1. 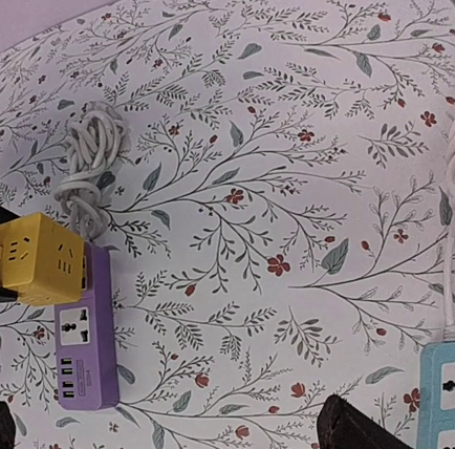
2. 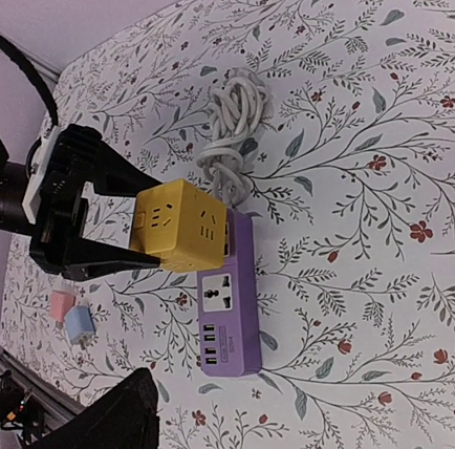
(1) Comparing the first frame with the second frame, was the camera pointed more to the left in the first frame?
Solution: no
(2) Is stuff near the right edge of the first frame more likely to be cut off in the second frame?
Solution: yes
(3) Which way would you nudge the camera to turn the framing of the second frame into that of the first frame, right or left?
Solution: right
